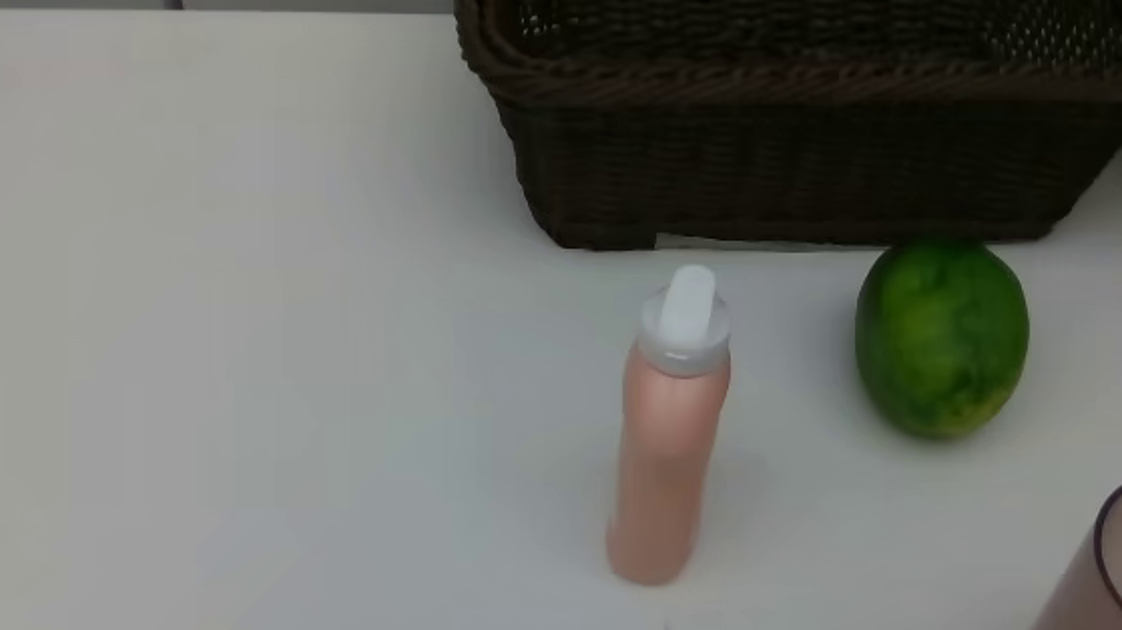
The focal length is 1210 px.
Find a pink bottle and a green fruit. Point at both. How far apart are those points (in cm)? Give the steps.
Pink bottle: pixel (667, 438), depth ~ 36.7 cm
Green fruit: pixel (942, 338), depth ~ 44.2 cm
Difference across the image ~ 11.1 cm
Depth difference = 44.2 - 36.7 = 7.5 cm
Total distance = sqrt(difference across the image**2 + depth difference**2) = sqrt(11.1**2 + 7.5**2) = 13.4 cm
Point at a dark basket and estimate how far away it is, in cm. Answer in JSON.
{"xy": [823, 117], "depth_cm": 47.1}
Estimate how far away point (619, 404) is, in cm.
48.4
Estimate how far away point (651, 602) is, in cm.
43.0
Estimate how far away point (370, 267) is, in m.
0.518
